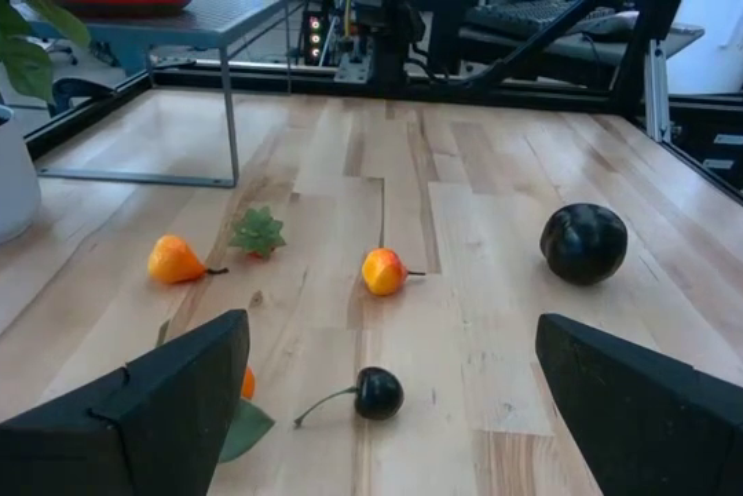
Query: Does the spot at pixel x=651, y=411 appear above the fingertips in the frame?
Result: no
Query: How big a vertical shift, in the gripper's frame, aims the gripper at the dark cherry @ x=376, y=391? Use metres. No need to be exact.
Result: down: 0.08 meters
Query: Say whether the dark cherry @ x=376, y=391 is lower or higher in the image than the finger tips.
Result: lower
